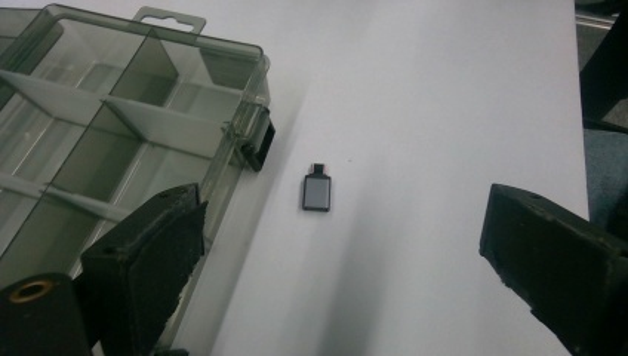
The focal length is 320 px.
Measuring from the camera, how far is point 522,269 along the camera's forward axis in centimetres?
8.0

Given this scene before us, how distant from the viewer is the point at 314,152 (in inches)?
7.46

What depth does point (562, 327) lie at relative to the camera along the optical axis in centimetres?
6.8

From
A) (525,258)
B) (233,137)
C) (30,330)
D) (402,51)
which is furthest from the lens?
(402,51)

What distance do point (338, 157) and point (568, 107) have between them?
0.150 metres

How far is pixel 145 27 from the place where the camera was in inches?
6.94

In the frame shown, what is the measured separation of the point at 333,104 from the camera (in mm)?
203

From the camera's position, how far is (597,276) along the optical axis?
0.199ft

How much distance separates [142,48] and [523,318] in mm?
234

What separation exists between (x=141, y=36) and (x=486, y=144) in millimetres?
208

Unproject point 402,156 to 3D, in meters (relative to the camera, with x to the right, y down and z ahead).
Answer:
(0.051, -0.013, 0.188)

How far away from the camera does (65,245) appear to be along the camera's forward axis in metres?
0.152

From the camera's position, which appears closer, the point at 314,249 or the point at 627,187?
the point at 314,249

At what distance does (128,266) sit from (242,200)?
11.6 cm

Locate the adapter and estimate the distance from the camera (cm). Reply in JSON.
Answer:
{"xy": [317, 192], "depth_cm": 17.2}

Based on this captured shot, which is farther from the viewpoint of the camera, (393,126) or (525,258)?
(393,126)

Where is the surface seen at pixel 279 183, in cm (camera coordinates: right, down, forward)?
(-2.0, 0.3, 18.2)

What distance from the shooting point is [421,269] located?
16.3 cm
